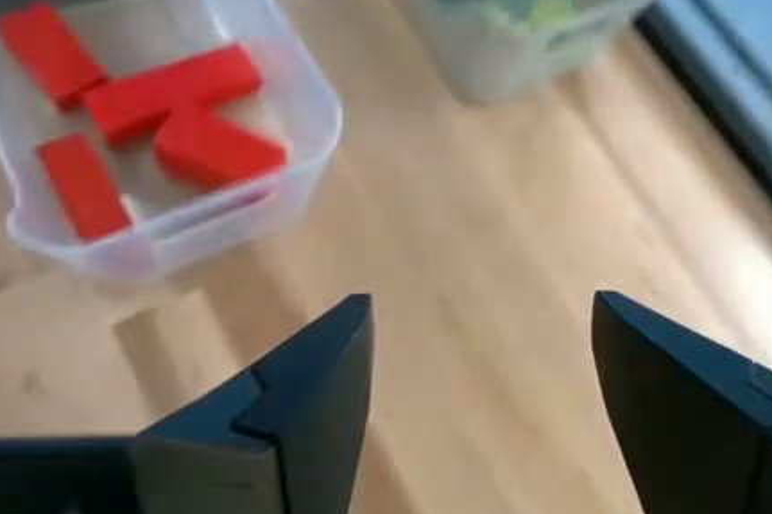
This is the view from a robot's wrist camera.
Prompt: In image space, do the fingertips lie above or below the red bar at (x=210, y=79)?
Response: below

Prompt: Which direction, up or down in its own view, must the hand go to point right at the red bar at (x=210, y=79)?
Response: up

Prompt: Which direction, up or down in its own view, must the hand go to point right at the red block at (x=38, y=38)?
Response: up

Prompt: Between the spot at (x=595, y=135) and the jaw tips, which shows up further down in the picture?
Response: the jaw tips

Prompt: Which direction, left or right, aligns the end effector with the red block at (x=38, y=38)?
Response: left

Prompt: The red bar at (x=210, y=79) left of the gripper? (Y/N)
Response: Y

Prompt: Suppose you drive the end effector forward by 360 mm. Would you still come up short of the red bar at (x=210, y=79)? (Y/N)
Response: N

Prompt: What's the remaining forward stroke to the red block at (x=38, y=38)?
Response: 231 mm

